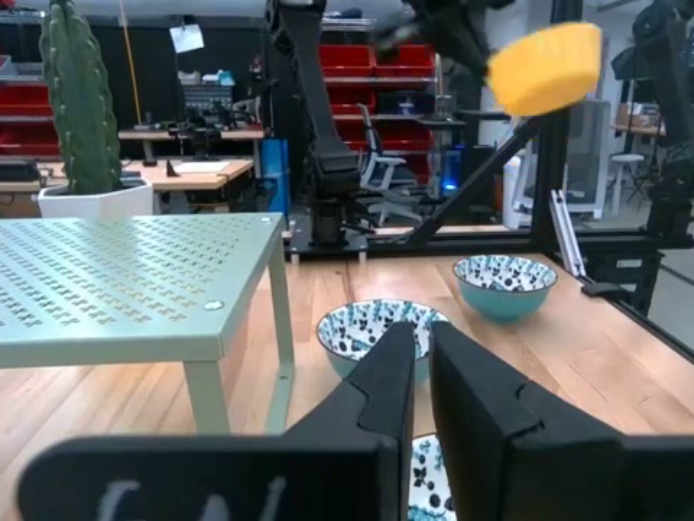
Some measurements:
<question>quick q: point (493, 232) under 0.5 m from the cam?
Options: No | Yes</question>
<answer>No</answer>
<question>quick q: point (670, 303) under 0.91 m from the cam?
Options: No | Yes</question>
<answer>No</answer>
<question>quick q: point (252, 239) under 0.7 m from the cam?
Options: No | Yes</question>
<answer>Yes</answer>
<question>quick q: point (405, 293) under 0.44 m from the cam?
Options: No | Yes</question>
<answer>No</answer>
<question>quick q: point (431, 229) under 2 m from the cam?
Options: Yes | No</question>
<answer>Yes</answer>
